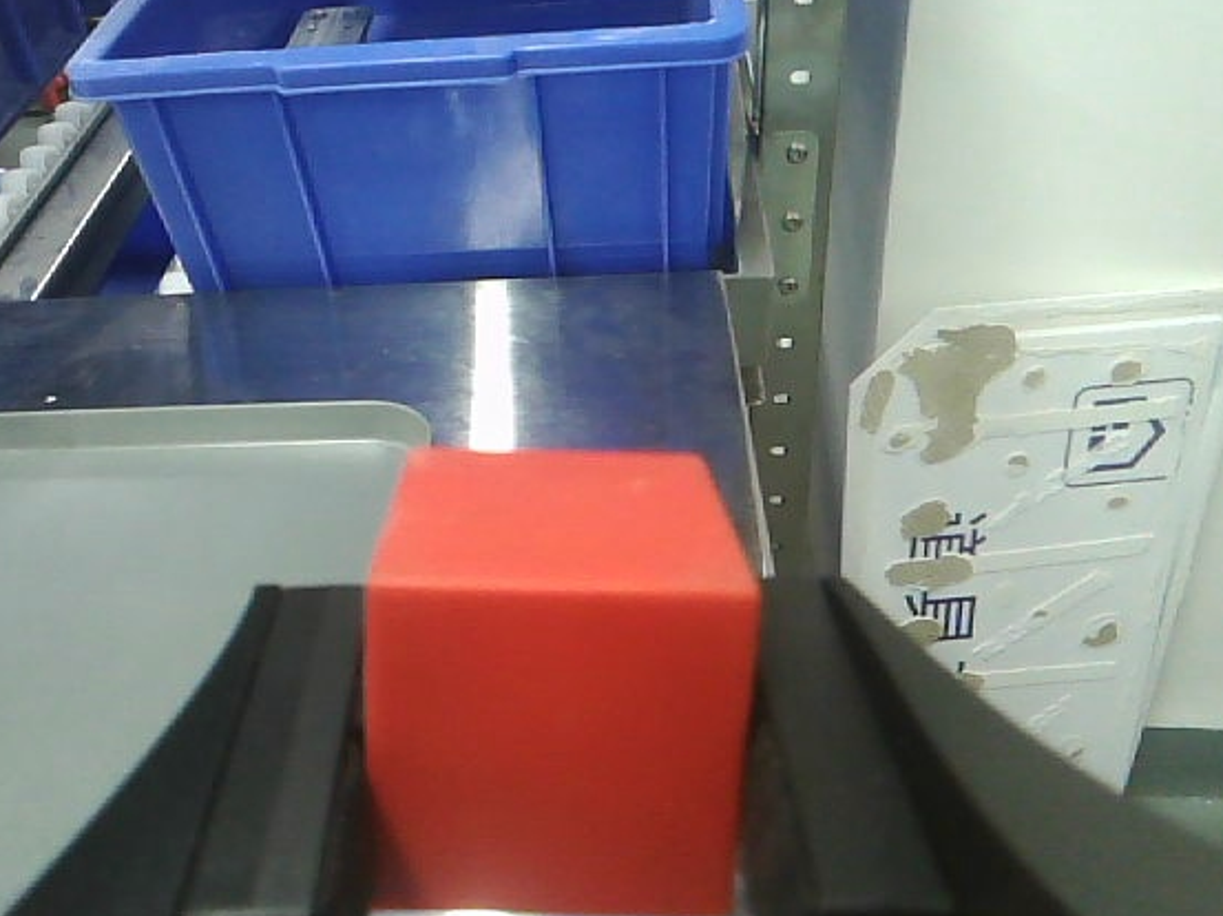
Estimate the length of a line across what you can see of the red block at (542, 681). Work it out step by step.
Physical size ≈ 3.1 cm
Edges: (365, 676), (754, 687)
Apparent size = √((754 - 365)² + (687 - 676)²) = 389 px
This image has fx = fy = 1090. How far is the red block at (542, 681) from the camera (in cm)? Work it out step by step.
Distance = focal length × physical size / apparent size = 1090 × 3.1 / 389 = 8.7 cm
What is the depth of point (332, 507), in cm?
45.4
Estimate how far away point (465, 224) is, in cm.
61.2
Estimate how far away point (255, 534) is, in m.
0.44
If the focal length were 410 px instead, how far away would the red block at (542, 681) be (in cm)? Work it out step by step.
Distance = focal length × physical size / apparent size = 410 × 3.1 / 389 = 3.3 cm
